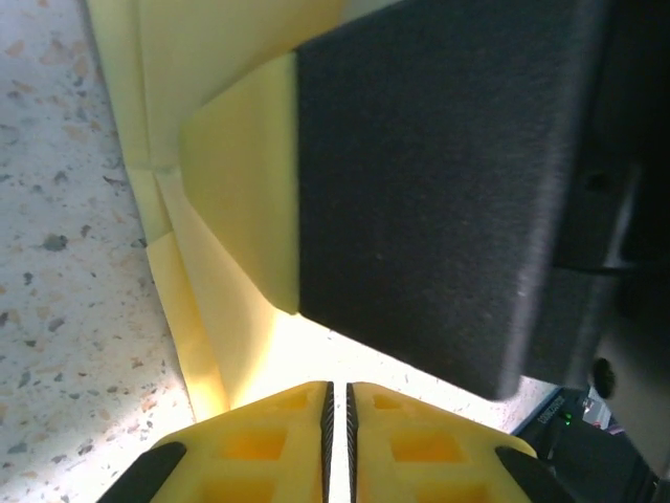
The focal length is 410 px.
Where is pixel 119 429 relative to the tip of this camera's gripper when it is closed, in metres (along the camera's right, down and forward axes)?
(-0.051, 0.007, 0.000)

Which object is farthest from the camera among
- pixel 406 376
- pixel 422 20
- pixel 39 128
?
pixel 406 376

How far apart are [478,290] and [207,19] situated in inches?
3.03

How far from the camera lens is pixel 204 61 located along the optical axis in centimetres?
8.6

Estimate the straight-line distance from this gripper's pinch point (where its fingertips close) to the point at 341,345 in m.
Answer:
0.048

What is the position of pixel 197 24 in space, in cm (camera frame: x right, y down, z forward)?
(-2.8, -4.7, 8.3)

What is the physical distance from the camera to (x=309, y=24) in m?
0.099

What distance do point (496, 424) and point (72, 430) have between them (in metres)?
0.260

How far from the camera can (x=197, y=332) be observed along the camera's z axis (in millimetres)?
101

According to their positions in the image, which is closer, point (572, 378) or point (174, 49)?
point (572, 378)

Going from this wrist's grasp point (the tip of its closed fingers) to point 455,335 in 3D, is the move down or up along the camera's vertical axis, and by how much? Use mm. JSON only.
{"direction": "up", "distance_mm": 23}

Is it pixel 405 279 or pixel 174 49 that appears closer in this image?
pixel 405 279

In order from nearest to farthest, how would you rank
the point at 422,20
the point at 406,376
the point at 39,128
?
the point at 422,20 → the point at 39,128 → the point at 406,376

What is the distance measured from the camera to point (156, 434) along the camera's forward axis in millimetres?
100

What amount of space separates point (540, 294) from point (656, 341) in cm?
1.8

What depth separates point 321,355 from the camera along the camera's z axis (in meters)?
0.135

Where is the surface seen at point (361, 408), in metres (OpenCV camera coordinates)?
(0.005, 0.028, 0.074)

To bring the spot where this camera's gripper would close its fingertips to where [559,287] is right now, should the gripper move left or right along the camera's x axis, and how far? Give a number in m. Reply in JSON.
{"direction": "right", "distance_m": 0.030}

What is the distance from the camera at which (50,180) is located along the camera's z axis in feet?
0.239

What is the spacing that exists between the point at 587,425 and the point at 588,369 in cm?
34.2

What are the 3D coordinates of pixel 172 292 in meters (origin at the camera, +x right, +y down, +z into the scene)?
(-0.037, 0.010, 0.094)

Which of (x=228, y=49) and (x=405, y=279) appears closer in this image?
(x=405, y=279)

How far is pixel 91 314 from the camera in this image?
0.083 meters

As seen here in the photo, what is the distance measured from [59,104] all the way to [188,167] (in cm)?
2.4

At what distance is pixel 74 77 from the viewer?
0.235ft

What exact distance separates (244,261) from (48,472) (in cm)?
6.7

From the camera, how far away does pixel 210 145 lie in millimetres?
66
